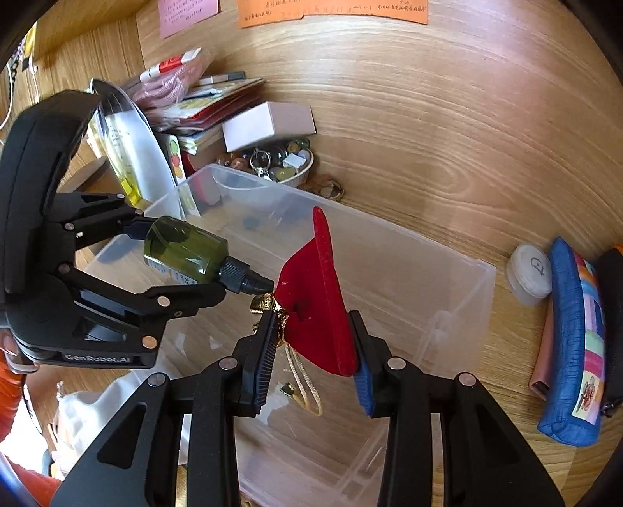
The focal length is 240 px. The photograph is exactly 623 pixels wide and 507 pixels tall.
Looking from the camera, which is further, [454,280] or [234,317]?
[234,317]

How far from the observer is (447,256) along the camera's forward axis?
12.9cm

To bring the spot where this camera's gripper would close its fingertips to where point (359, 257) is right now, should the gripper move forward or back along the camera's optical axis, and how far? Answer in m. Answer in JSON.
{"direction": "forward", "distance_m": 0.048}

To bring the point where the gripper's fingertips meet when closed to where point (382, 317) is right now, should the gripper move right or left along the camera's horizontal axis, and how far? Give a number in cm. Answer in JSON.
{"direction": "right", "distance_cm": 5.8}

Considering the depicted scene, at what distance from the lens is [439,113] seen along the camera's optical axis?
165 millimetres

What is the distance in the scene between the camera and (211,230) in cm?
25.9

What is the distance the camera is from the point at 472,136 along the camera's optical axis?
16.1cm

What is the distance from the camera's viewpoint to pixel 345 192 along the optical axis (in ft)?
0.923

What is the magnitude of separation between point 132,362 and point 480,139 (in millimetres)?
298

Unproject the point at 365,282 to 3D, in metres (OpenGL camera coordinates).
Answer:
(0.047, -0.019, -0.193)

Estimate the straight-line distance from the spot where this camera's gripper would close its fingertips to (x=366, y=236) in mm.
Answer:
71

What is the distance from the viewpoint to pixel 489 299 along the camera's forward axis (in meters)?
0.102

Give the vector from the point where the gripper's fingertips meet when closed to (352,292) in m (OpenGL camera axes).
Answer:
(0.036, 0.009, -0.066)

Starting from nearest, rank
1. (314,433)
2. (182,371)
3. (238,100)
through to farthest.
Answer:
(314,433) < (182,371) < (238,100)

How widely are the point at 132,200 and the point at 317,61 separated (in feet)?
1.138

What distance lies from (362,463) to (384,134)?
0.921 ft

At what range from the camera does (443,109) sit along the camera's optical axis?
0.160 meters

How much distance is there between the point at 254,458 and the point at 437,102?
1.037 feet

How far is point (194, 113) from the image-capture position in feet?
0.567

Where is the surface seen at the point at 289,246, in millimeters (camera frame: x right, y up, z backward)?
(-17, 12, -229)

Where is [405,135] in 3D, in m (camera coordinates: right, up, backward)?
(0.096, 0.121, -0.200)

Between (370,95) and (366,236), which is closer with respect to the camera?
(366,236)

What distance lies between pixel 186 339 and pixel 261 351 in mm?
132

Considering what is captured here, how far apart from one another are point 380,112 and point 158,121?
0.767ft

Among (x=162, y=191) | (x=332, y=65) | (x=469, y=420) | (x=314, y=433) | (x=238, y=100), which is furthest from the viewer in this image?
(x=162, y=191)

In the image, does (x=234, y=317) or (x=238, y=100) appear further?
(x=238, y=100)

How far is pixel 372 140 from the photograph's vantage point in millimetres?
223
